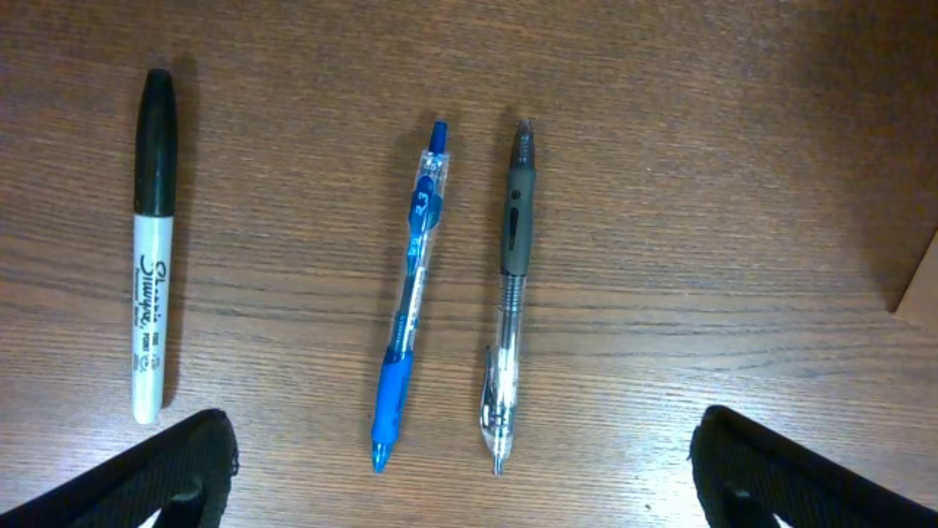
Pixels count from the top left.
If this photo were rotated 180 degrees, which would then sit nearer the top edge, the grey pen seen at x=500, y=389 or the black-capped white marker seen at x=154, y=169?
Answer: the grey pen
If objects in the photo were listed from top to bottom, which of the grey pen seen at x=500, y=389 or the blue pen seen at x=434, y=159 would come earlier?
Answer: the blue pen
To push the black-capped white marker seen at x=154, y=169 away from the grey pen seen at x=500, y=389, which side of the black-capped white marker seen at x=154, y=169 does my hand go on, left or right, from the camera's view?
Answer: right
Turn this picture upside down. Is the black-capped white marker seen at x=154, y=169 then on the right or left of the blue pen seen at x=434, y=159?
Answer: right
